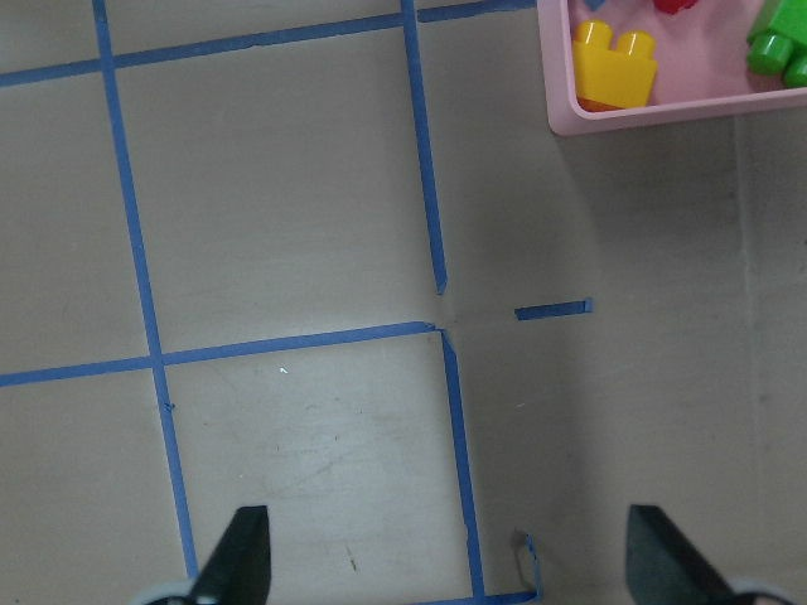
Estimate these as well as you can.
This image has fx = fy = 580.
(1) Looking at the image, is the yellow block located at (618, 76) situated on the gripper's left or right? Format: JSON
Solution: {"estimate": "right"}
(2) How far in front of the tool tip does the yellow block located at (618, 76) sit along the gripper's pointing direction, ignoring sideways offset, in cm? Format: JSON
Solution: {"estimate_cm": 27.9}
